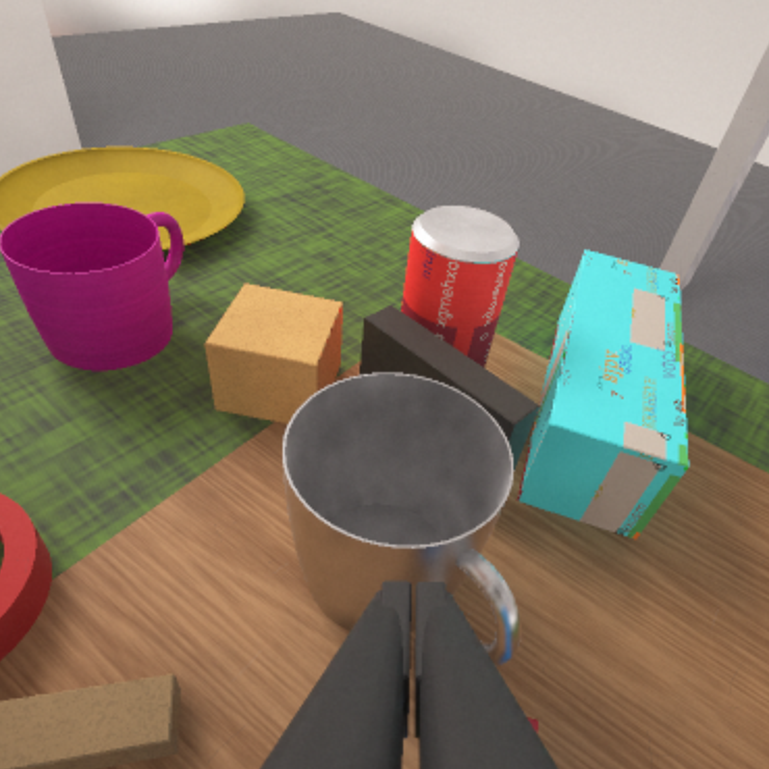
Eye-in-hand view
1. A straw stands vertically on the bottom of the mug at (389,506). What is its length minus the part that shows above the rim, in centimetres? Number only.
9.5
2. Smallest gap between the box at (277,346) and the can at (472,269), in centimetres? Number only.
4.0
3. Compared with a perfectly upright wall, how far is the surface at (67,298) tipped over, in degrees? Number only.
1
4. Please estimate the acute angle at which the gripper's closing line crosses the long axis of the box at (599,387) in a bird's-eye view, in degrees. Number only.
73
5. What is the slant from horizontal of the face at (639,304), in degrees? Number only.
0
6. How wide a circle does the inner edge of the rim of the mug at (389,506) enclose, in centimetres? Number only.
9.8
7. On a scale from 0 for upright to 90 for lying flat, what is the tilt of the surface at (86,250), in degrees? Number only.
2
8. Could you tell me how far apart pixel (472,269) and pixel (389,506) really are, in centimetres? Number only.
14.7
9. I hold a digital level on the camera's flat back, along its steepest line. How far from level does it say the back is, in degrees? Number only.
49
